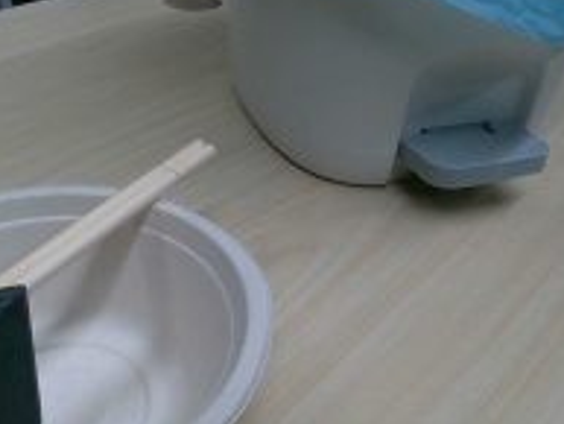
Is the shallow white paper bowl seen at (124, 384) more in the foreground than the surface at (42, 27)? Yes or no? yes
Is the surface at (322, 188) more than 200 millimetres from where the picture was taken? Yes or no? yes
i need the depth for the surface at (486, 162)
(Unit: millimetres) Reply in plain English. The z-distance from the camera to the surface at (486, 162) is 302 millimetres.
